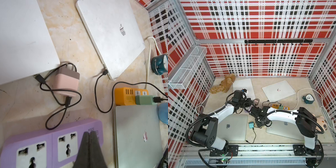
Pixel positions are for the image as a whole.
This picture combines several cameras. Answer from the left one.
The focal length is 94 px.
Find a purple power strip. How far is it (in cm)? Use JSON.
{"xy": [46, 139], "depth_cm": 13.2}
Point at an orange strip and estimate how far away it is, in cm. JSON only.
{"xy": [124, 95], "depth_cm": 26.2}
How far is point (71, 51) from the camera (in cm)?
21.0
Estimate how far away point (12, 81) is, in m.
0.132
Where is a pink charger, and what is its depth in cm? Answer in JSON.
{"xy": [67, 83], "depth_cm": 16.6}
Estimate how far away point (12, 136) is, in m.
0.132
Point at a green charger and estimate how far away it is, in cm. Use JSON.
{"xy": [145, 99], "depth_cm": 26.8}
